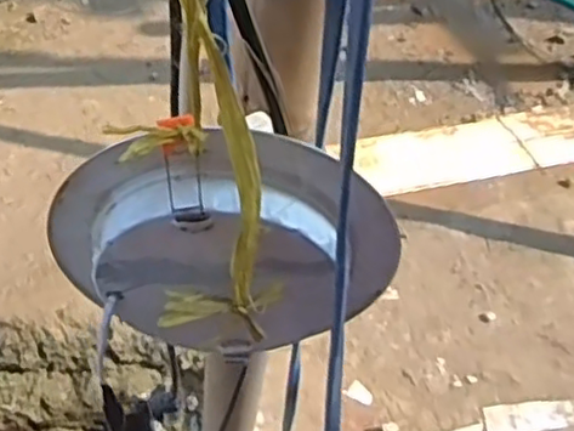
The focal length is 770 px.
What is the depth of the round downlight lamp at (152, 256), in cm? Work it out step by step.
Opposite edges: (47, 233), (401, 252)
True size ≈ 17.6 cm
Size in the image = √((401 − 47)² + (252 − 233)²) = 355 px
Distance = focal length × true size ÷ size in the image = 770 × 17.6 ÷ 355 = 38.2 cm
